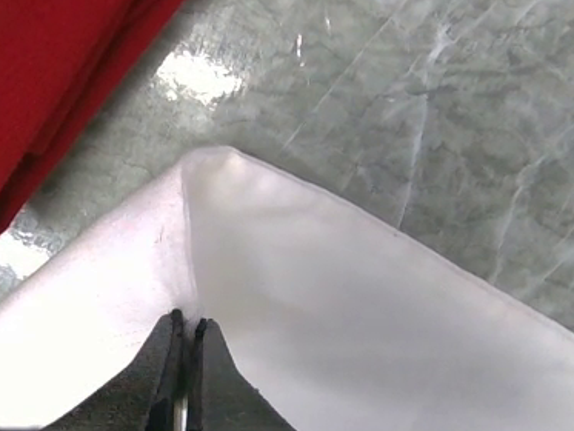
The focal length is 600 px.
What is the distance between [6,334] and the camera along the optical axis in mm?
186

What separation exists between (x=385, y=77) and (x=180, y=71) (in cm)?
6.1

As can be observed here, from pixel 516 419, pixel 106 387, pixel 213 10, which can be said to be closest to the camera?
pixel 106 387

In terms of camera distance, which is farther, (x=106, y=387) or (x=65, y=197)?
(x=65, y=197)

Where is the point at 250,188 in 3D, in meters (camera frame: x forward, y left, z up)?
(0.185, 0.012, 0.008)

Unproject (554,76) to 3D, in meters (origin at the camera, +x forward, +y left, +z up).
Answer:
(0.188, -0.077, 0.040)

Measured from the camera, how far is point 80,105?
0.525 ft

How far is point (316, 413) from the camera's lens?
20.0 centimetres

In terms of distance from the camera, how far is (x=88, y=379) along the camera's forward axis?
0.625ft

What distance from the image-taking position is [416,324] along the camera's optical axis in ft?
0.65

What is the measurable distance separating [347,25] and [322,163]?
41 millimetres

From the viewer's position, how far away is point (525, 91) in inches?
7.40

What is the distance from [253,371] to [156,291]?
0.141ft

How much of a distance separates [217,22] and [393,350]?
0.12 m

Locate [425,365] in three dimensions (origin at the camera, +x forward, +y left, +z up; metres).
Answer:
(0.200, -0.045, -0.049)

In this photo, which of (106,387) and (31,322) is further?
(31,322)

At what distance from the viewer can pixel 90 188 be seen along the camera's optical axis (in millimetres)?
187

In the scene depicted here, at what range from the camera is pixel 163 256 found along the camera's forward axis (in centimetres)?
18.1

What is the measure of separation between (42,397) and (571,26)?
200mm

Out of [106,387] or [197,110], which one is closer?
[106,387]

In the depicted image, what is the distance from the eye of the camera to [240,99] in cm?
18.5

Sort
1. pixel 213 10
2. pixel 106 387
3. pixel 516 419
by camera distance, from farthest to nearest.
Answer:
pixel 516 419, pixel 213 10, pixel 106 387

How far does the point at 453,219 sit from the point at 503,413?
0.224 ft
